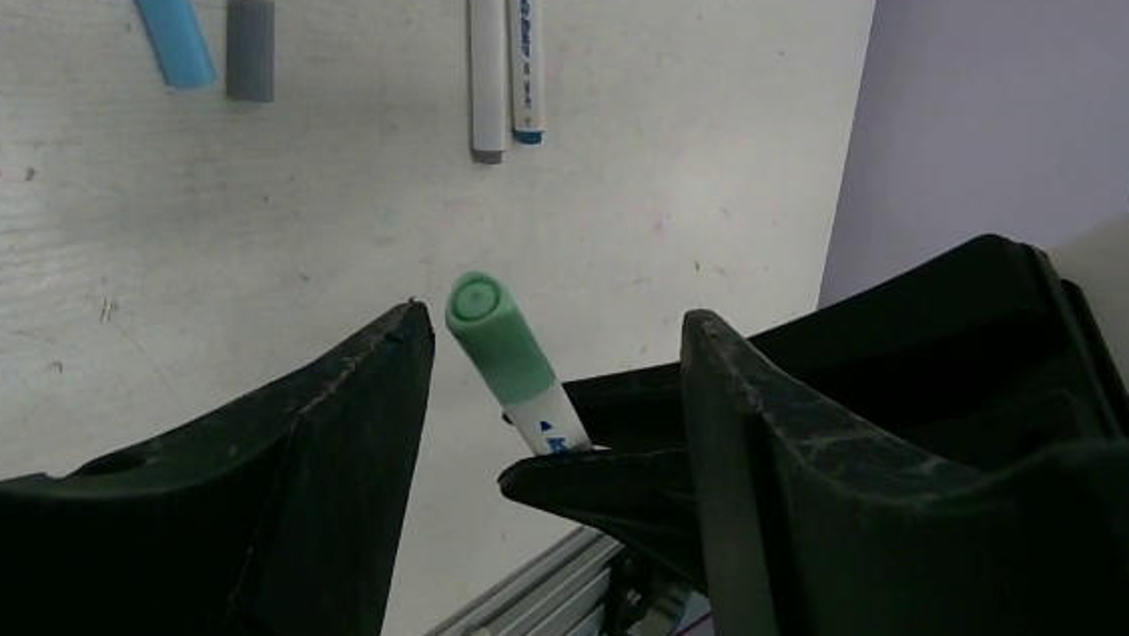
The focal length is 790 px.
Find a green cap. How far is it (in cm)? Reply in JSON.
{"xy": [496, 336], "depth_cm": 14.0}
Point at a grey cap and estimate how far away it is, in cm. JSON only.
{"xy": [251, 51], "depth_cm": 23.5}
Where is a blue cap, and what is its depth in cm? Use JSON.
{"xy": [169, 31], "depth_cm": 21.4}
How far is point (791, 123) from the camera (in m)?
0.608
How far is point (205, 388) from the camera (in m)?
0.258
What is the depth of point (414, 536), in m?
0.365
